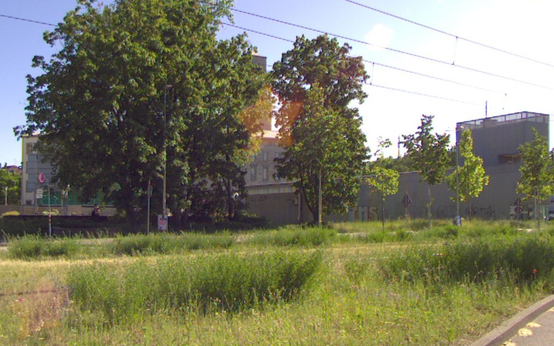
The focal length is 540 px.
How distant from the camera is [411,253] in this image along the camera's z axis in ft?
36.4

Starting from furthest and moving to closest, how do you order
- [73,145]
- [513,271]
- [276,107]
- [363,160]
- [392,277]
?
1. [276,107]
2. [363,160]
3. [73,145]
4. [513,271]
5. [392,277]

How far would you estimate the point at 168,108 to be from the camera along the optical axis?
32.6 meters

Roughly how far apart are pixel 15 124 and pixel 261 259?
935 inches

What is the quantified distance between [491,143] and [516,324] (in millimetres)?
72506

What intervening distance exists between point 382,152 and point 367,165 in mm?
1897

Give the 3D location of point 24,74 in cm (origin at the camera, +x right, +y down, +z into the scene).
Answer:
(-1420, -541, 2916)

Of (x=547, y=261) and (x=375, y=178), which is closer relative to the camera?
(x=547, y=261)

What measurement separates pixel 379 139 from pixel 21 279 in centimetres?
4251

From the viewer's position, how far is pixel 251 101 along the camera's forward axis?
47205 millimetres

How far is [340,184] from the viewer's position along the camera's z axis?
45.9 metres

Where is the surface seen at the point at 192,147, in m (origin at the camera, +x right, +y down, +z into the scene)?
(-6.24, -1.84, 39.59)

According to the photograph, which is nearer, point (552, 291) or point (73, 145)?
point (552, 291)

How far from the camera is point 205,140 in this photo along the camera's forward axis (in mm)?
36559

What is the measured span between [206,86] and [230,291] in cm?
3221

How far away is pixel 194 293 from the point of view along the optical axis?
742cm

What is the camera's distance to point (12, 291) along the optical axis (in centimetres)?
735

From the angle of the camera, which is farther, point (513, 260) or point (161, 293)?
point (513, 260)

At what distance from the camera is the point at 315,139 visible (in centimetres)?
2379

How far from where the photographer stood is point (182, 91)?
3338 centimetres

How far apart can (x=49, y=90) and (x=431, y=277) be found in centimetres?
2449

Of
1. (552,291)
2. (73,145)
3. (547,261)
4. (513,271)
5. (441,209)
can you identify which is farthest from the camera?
(441,209)

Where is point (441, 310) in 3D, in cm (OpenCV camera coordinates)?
(204, 168, 728)
